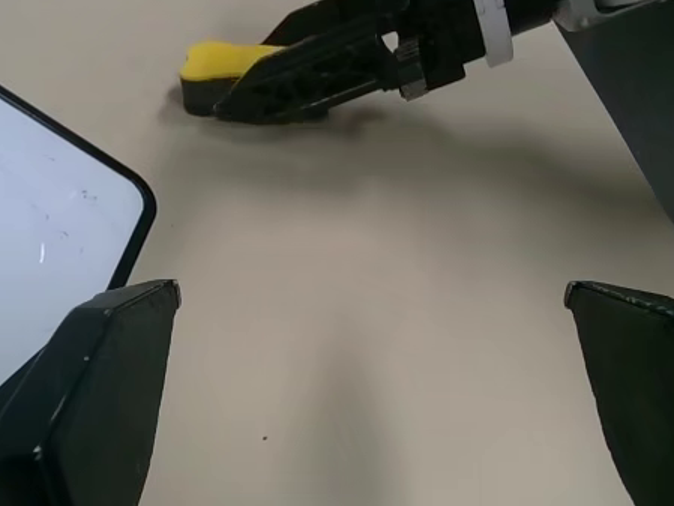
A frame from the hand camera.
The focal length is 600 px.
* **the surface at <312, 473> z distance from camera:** 16 centimetres
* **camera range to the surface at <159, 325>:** 9 centimetres
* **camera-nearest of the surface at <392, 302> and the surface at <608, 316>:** the surface at <608, 316>
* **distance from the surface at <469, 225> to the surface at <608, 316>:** 14 centimetres
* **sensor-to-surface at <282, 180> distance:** 24 centimetres
